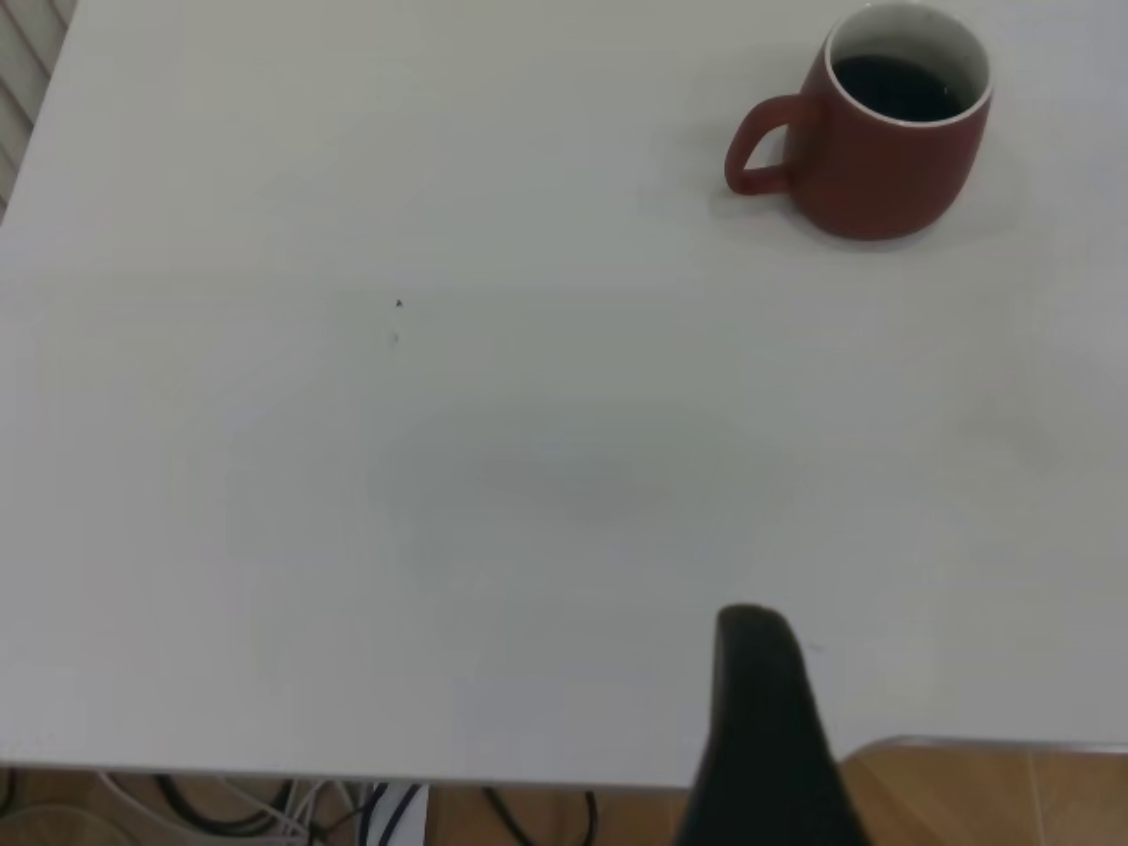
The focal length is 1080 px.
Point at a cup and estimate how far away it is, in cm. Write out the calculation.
Location: (880, 131)
Opposite edges: (802, 86), (973, 161)
Size in pixels = √((973 - 802)² + (161 - 86)²) = 187 px
Physical size ≈ 9.0 cm
Depth = focal length · physical size / size in pixels = 1080 · 9.0 / 187 = 52.0 cm
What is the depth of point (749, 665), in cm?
10.9
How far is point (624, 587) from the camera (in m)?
0.49
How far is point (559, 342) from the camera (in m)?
0.54
